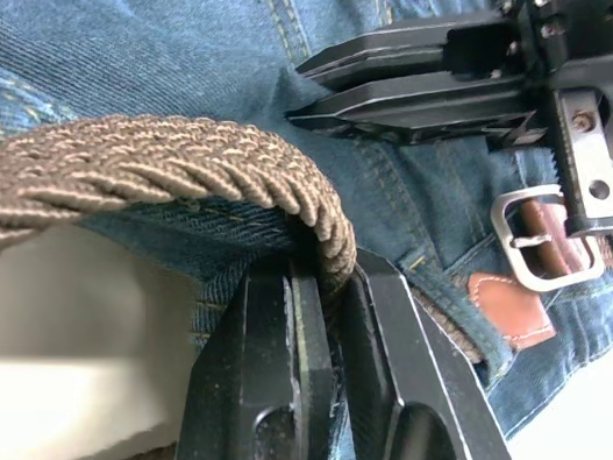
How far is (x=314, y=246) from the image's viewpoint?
0.082 meters

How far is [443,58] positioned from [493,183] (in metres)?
0.068

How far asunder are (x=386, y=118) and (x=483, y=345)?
0.275ft

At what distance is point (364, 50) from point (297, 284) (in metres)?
0.104

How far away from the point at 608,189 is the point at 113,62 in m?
0.136

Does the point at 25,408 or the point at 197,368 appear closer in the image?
the point at 197,368

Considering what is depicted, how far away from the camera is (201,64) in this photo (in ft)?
0.418

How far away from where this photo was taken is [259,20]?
0.509 feet

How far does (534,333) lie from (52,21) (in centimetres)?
18.7

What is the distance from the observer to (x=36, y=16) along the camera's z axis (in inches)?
4.07

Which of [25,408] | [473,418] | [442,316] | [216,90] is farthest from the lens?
[442,316]

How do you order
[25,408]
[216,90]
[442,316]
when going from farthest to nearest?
[442,316]
[216,90]
[25,408]

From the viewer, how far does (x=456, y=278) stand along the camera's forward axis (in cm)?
17.2

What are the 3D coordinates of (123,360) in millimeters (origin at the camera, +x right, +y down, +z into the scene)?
(-39, 28, 96)

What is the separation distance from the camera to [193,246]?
0.086 meters

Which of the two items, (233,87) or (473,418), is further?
(233,87)

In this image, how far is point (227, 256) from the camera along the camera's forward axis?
0.087 m

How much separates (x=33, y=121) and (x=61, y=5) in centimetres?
4.6

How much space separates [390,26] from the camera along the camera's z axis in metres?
0.154

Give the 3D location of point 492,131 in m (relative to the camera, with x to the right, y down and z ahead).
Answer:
(0.063, -0.034, 0.157)

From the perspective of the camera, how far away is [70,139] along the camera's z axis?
0.063 m

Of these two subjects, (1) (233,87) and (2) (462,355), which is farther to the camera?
(1) (233,87)

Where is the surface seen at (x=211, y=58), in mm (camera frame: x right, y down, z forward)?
(-28, -49, 132)
